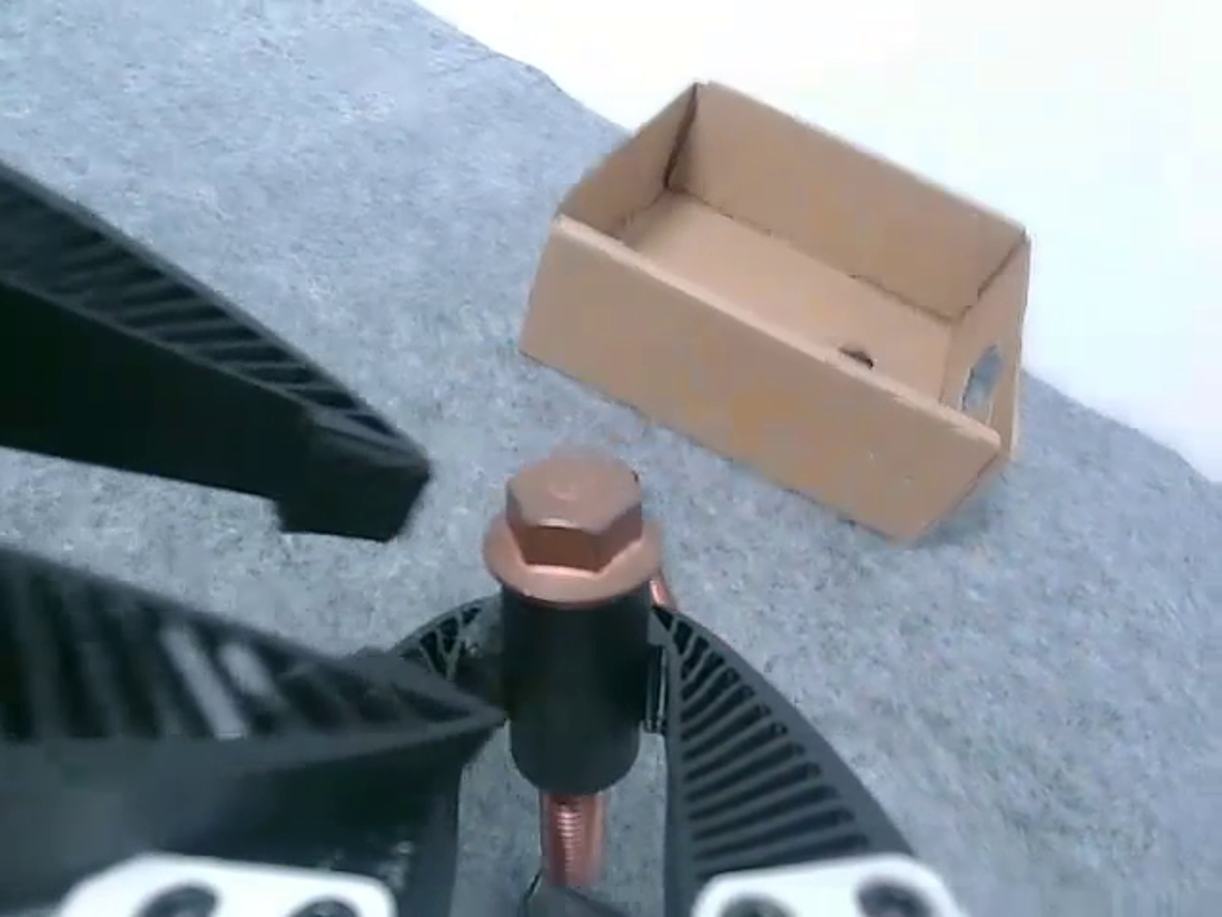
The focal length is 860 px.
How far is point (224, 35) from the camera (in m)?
0.47
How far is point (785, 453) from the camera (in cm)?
34.8
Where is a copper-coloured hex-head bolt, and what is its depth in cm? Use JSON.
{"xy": [575, 543], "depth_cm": 9.4}
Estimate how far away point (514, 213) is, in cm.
43.6
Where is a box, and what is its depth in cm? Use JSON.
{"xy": [804, 306], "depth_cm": 45.4}
